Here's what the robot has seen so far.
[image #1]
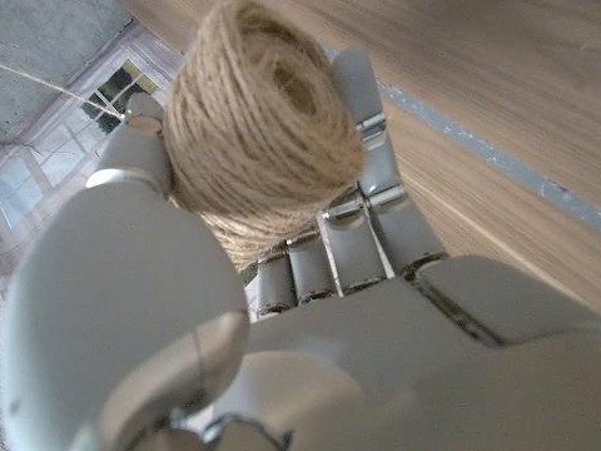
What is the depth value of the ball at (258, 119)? 7.6 centimetres
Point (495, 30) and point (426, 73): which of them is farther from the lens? Point (426, 73)
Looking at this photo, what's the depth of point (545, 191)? 26.7 centimetres
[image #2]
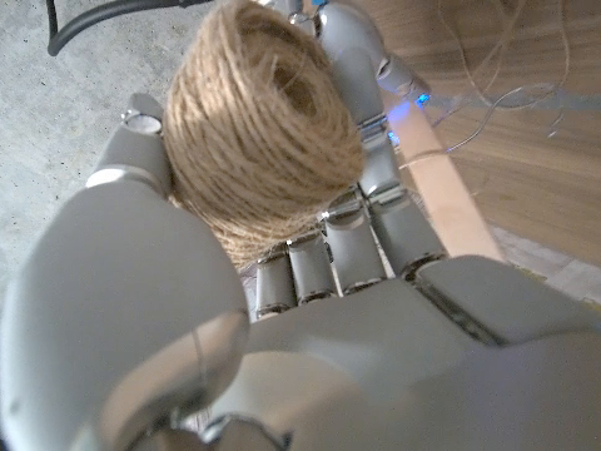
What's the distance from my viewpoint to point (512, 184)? 49.1 centimetres
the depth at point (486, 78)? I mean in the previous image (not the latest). 23.5 centimetres
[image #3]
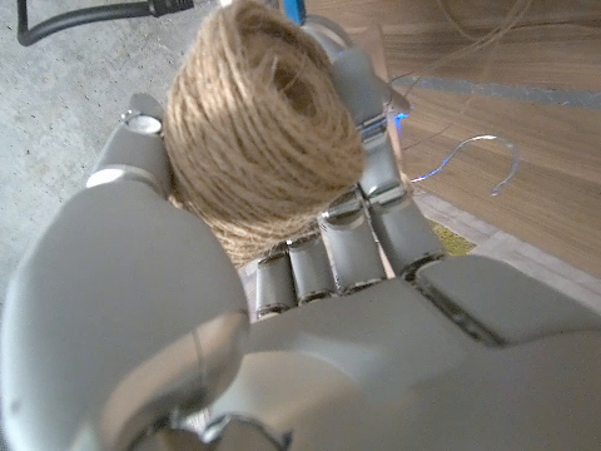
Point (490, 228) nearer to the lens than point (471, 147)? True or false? False
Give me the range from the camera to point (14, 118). 62.0 centimetres
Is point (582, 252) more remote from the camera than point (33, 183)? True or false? False
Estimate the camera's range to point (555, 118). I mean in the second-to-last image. 37.4 centimetres
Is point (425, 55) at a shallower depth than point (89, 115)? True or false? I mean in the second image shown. True
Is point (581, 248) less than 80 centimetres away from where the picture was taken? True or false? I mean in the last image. True
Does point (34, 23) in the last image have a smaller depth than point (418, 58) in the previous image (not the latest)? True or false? False
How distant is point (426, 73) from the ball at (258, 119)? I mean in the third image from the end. 24.2 centimetres
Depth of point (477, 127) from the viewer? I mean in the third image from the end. 26.8 centimetres
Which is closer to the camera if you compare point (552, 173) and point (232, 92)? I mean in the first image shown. Point (232, 92)
